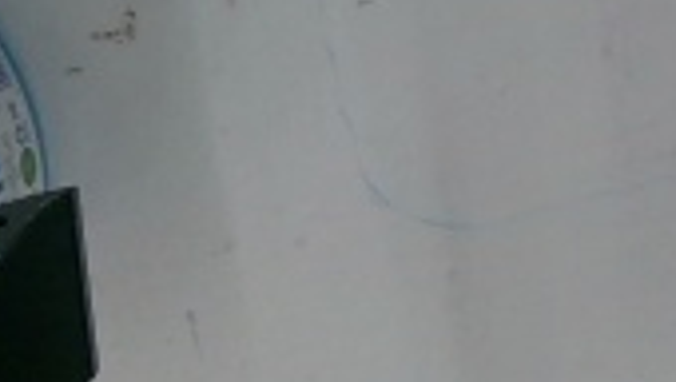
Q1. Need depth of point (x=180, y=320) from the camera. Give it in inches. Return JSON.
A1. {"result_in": 11.0}

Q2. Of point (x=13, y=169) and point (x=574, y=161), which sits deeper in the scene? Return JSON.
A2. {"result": "point (x=574, y=161)"}

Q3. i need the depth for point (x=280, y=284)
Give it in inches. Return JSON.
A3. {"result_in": 10.9}

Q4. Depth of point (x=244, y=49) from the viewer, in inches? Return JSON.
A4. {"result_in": 10.1}

